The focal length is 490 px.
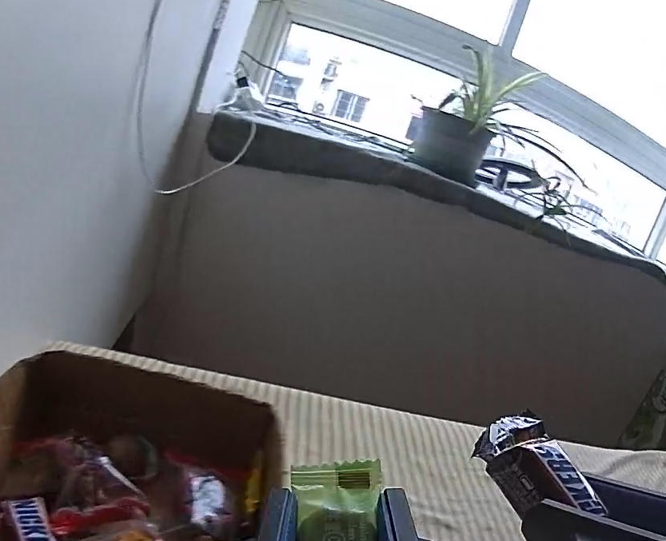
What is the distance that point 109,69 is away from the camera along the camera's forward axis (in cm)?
37.4

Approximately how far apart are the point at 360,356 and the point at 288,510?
77.6 cm

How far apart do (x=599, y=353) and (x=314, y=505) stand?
991 millimetres

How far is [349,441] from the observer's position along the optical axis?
1.225ft

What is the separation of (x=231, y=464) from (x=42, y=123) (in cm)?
26.5

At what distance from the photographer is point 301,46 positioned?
1434mm

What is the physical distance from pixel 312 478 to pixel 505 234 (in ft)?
2.540

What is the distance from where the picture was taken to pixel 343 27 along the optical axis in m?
1.390

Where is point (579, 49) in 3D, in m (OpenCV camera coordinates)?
(0.838, -0.826, 1.459)

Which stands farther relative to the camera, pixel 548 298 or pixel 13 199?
pixel 548 298

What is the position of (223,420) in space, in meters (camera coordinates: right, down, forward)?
(-0.067, 0.090, 0.284)

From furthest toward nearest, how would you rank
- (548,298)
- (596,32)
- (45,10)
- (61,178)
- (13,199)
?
(596,32) → (548,298) → (61,178) → (13,199) → (45,10)

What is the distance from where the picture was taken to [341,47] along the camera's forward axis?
143.9 centimetres

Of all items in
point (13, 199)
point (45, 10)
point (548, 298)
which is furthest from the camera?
point (548, 298)

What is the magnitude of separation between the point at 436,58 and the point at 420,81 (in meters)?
0.094

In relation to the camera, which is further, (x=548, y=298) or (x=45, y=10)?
(x=548, y=298)

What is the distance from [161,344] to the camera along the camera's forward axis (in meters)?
0.849

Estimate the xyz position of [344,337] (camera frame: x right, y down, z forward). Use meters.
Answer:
(0.020, 0.117, 0.858)

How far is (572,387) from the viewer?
941 millimetres

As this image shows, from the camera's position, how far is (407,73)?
4.823ft

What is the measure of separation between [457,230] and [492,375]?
0.987ft

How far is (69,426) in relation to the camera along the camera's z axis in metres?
0.279

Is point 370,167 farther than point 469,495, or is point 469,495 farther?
point 370,167
